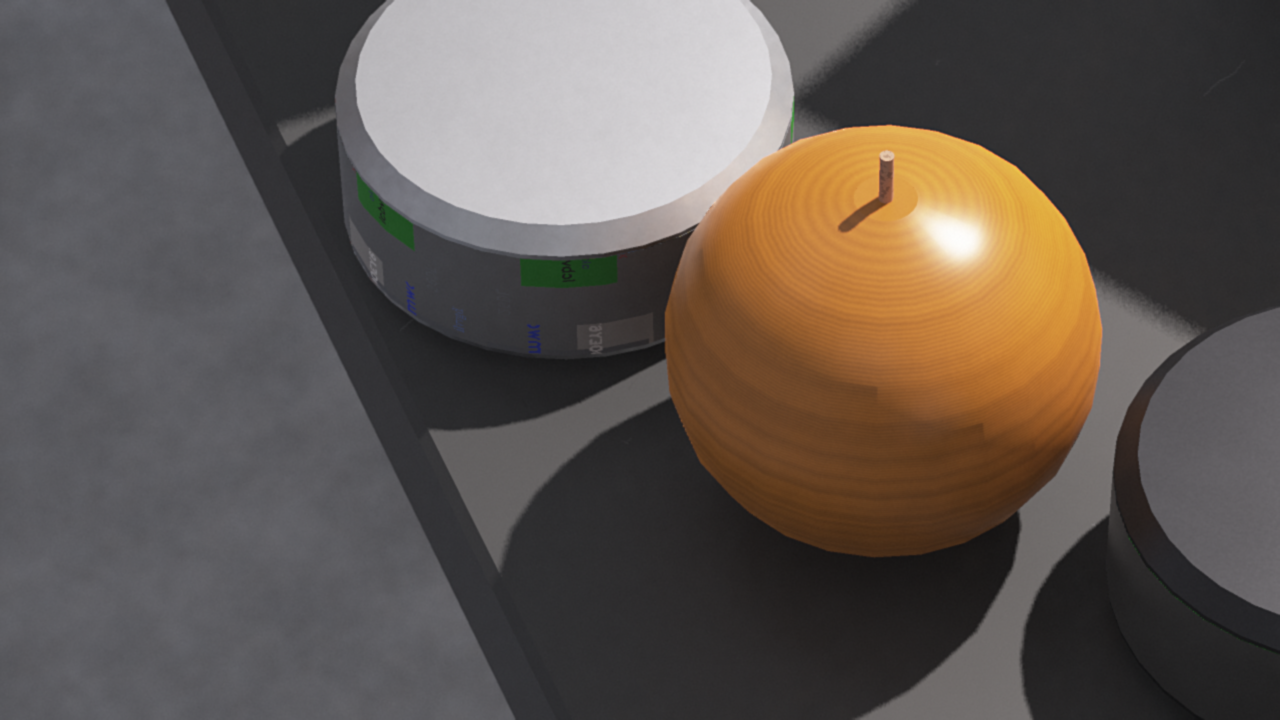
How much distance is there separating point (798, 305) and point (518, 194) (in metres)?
0.080

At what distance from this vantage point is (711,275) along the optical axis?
2.980 feet

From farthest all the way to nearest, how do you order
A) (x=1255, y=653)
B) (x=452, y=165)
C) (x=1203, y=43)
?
(x=1203, y=43) > (x=452, y=165) > (x=1255, y=653)

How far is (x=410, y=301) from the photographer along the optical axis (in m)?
0.975

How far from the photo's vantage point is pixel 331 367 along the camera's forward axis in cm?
223.3

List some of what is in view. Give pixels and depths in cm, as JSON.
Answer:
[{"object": "can", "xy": [549, 158], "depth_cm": 96.2}]

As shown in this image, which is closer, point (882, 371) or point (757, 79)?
point (882, 371)

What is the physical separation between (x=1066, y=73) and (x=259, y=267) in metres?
1.273

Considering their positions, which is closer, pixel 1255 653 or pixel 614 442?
pixel 1255 653

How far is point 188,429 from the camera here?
2.210 metres

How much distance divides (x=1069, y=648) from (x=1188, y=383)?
0.051m

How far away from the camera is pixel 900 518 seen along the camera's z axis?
35.66 inches

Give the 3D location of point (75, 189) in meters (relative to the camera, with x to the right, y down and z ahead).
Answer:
(-0.247, -0.075, 2.309)

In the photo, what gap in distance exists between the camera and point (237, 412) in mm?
2216

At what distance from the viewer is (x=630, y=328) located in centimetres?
96.6

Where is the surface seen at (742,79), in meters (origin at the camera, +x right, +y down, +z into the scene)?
(0.019, -0.052, 0.975)

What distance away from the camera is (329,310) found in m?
1.011

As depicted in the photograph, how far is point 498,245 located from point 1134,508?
128 millimetres
